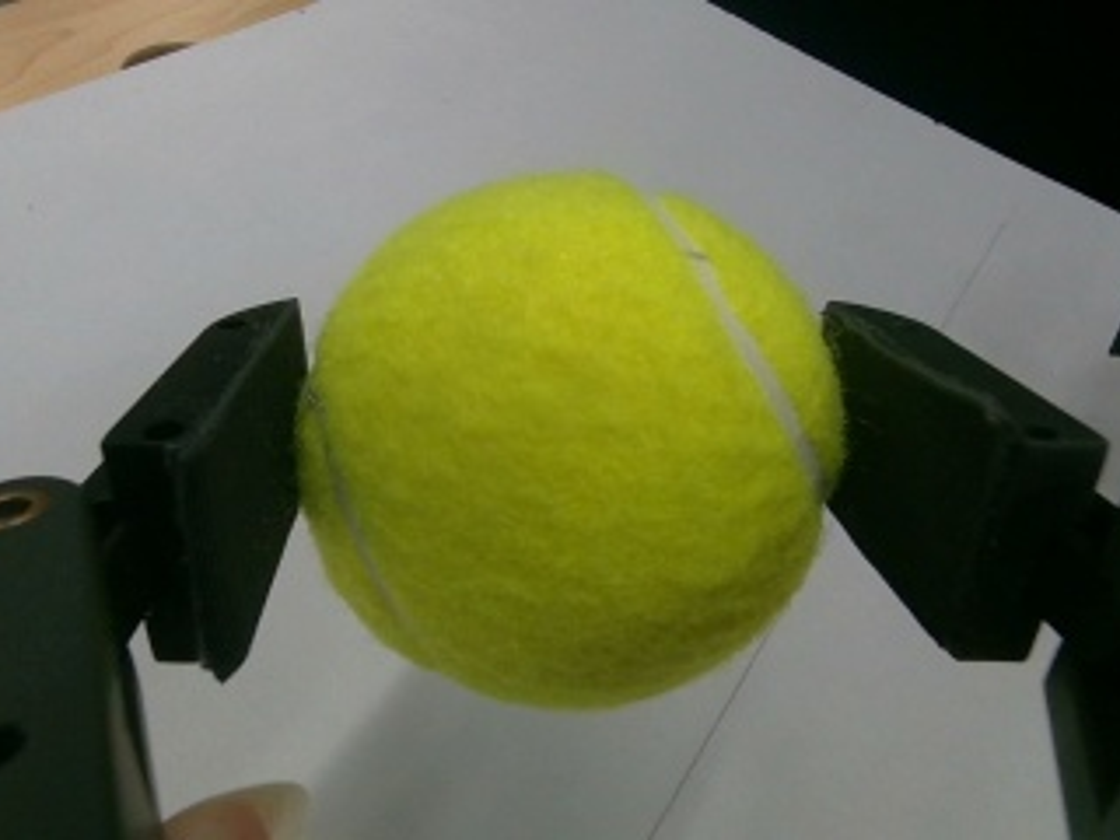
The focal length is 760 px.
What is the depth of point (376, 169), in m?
0.28
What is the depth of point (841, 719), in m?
0.19
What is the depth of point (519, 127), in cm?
31.2
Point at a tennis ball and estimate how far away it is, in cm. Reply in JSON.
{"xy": [572, 435], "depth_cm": 7.8}
